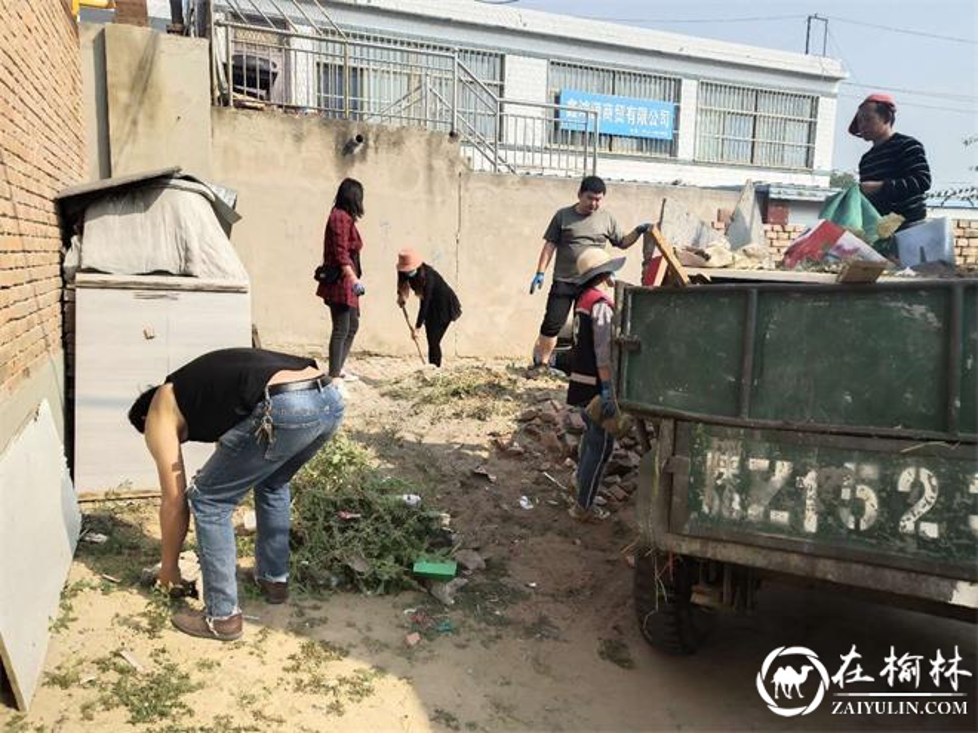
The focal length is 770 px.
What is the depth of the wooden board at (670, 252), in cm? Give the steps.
Edge pixels: (652, 226), (685, 286)
Real size ≈ 28.5 cm
Size in the image = √((685 - 652)² + (286 - 226)²) = 68 px
Depth = focal length × real size / size in the image = 770 × 28.5 / 68 = 322.7 cm
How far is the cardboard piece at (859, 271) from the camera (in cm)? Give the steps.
Edge pixels: (839, 272), (883, 272)
Real size ≈ 14.9 cm
Size in the image = 883 - 839 = 44 px
Depth = focal length × real size / size in the image = 770 × 14.9 / 44 = 260.8 cm
